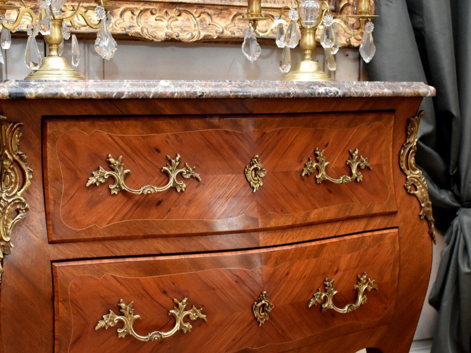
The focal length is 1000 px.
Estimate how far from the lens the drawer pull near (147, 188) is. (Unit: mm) approx. 1525 millimetres
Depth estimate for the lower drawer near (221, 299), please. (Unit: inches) approx. 62.2 inches
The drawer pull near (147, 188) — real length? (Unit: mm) approx. 167 millimetres
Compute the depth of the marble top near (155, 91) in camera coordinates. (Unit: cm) approx. 147.2 centimetres
